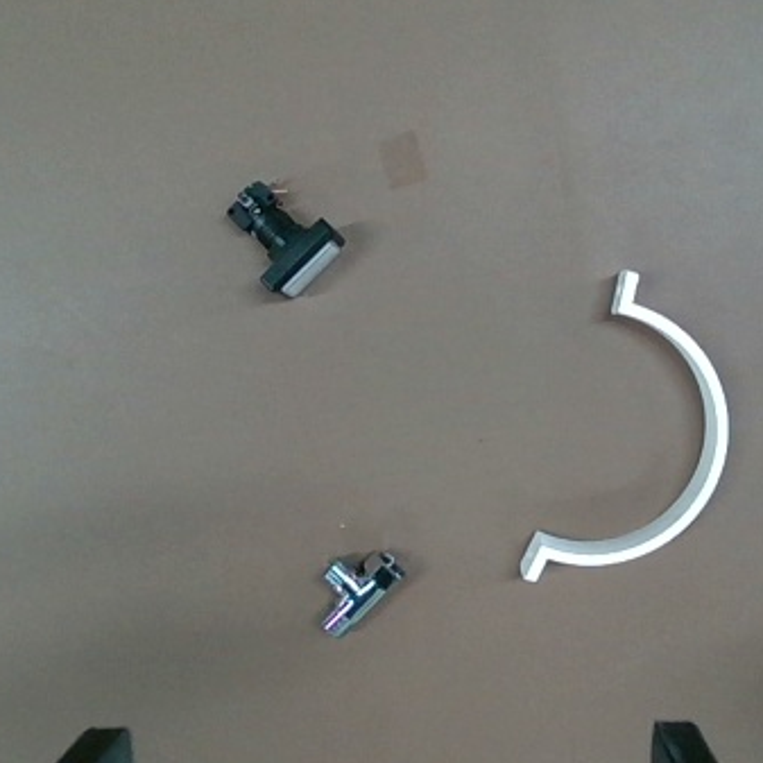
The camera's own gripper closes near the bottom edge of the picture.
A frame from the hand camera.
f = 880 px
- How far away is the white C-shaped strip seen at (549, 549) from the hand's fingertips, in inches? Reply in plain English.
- Straight-line range from the fingertips to the white C-shaped strip seen at (549, 549): 15.0 inches.
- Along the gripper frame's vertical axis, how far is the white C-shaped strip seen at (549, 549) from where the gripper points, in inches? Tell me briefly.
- Move the gripper 2.1 inches down.
